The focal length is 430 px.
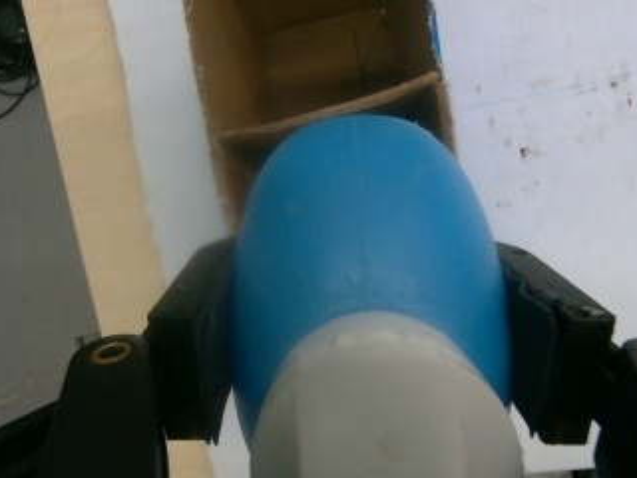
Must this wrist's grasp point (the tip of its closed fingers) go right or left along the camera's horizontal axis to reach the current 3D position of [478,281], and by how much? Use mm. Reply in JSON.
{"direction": "right", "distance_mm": 22}

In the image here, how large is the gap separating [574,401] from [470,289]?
26 mm

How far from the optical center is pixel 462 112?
0.325 m

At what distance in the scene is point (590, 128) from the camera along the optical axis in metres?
0.315

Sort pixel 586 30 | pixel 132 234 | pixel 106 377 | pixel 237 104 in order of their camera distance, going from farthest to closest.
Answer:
1. pixel 132 234
2. pixel 586 30
3. pixel 237 104
4. pixel 106 377

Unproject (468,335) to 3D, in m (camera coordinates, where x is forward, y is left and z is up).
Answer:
(0.079, -0.028, -0.018)

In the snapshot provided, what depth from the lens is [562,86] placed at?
1.032ft

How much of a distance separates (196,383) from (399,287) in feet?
0.129

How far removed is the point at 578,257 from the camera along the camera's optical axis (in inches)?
12.88

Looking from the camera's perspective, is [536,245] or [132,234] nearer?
[536,245]

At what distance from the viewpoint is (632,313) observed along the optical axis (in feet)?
1.074

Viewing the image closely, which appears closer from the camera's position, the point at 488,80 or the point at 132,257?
the point at 488,80

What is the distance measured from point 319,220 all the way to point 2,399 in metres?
1.499

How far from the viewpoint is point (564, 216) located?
0.325 meters

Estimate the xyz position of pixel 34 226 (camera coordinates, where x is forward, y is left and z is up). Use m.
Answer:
(1.123, 0.744, 0.034)

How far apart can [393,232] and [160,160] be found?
33.2cm

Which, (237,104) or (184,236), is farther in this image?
(184,236)

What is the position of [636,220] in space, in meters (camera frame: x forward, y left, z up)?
(0.319, -0.236, 0.014)

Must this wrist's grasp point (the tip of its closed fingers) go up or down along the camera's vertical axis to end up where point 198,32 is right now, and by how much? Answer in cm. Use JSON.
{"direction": "up", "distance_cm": 9.7}

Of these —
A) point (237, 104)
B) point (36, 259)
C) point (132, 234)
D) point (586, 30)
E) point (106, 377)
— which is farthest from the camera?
point (36, 259)

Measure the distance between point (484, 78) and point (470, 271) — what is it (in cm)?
28.3

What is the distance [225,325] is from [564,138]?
1.048 feet

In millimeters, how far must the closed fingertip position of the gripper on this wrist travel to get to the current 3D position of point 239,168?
108

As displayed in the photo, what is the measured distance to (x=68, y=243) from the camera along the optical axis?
1112 millimetres

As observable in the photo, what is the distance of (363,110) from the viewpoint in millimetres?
181

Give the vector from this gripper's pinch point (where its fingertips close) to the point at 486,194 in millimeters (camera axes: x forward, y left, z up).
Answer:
(216, -119, 42)

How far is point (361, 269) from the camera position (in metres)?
0.077
